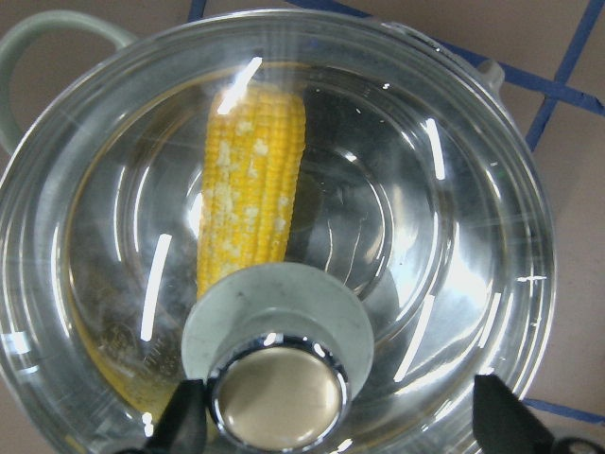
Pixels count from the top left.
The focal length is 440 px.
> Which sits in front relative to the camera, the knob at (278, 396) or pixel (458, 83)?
The knob at (278, 396)
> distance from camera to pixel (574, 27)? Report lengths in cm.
29 centimeters
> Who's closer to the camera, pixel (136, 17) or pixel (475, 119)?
Pixel (475, 119)
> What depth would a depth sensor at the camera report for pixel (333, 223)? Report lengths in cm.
29 centimeters
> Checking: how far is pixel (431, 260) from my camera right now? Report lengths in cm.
27 centimeters
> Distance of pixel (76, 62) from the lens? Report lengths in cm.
29 centimeters
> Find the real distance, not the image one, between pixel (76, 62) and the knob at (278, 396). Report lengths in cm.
26 centimeters
